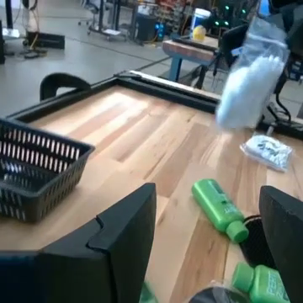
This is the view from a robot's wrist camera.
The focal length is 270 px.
For the packet seen at column 251, row 70, give the up-or-down offset from the gripper's boresight in the wrist image. Report lengths in centimeters. Number only. Use signs: + is down.
-4.2
how far do I still have to push forward to be even with the green bottle seen at column 217, row 207
Report lengths in centimeters. Number only.
19.7
Would a 20cm advance of the TCP along its approach vector fall short of the packet seen at column 251, row 70? Write 1 for yes and 0 for no.
0
how much left or right till im lined up with the green bottle seen at column 217, row 207
Report lengths in centimeters. Number only. Count right as positive.
3.1
vertical gripper-frame offset to the green bottle seen at column 217, row 207 (centimeters)? Number only. Use signs: + is down.
12.1
Which way must you shift to be aligned with the packet seen at column 251, row 70: left or right?
right
